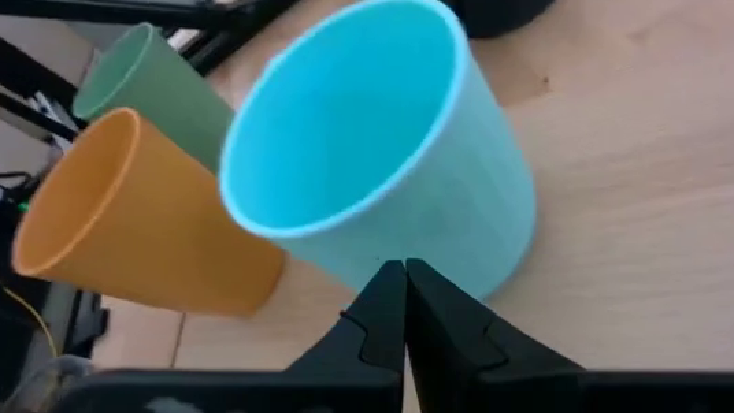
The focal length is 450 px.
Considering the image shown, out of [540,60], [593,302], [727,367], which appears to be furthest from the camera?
[540,60]

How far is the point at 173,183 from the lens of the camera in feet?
0.59

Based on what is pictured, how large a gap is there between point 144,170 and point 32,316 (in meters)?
2.58

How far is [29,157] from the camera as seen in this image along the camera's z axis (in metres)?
3.01

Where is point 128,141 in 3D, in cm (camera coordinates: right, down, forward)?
(-11.3, -3.1, 20.6)

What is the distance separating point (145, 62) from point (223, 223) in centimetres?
16.6

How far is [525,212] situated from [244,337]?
15.7cm

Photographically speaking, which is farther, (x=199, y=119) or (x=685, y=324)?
(x=199, y=119)

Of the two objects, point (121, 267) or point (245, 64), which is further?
point (245, 64)

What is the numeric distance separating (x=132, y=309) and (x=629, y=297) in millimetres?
379

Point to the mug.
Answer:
(371, 152)

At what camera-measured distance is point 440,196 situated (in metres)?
0.12

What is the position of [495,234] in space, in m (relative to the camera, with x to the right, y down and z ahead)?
(0.042, 0.009, 0.147)

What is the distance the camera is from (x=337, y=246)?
0.402 ft

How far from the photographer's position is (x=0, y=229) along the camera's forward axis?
2.038 feet

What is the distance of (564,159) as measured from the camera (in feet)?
0.60

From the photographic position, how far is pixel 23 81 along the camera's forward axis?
479 millimetres

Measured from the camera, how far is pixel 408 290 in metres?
0.09
